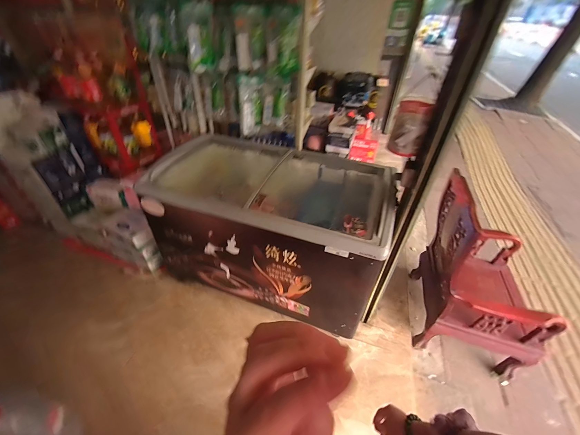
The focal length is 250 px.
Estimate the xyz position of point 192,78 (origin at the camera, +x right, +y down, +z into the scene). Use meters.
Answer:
(-0.623, -0.885, 1.566)

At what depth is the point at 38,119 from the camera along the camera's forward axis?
153.3 cm

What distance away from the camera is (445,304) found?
4.240 ft

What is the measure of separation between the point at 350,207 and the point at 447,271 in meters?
0.611

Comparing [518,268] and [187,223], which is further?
[518,268]

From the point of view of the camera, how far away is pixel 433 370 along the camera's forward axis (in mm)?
1422

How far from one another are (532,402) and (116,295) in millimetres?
2520

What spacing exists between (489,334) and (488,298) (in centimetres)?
21.2

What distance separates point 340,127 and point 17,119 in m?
2.235

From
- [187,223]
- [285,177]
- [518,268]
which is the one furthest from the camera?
[518,268]

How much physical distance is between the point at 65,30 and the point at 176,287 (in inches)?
74.86

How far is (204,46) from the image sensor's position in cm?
132.9

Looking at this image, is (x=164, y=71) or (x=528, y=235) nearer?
(x=164, y=71)

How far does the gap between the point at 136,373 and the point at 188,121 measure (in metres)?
1.599

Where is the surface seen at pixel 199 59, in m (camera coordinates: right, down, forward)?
(-0.509, -0.888, 1.379)

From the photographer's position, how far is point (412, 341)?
58.18 inches

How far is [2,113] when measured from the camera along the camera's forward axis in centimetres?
152.7

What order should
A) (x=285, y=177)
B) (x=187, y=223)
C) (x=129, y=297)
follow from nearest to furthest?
(x=187, y=223) < (x=285, y=177) < (x=129, y=297)

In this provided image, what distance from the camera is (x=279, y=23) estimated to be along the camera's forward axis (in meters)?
1.153

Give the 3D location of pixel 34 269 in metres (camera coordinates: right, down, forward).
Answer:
(-1.862, 0.378, 1.784)

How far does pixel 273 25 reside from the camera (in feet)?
3.861

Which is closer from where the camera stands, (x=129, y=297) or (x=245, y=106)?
(x=245, y=106)

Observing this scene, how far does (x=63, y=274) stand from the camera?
1.755 meters
